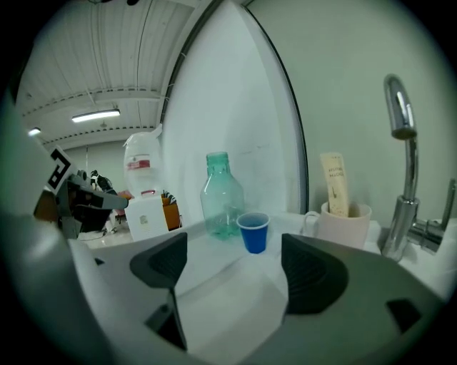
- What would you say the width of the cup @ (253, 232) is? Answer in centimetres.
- It measures about 5.6 centimetres.
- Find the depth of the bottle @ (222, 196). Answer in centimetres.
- That's 28.0 centimetres.
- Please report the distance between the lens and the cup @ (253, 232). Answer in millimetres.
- Roughly 203 millimetres.
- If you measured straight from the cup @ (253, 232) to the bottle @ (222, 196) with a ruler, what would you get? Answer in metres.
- My estimate is 0.121 metres.
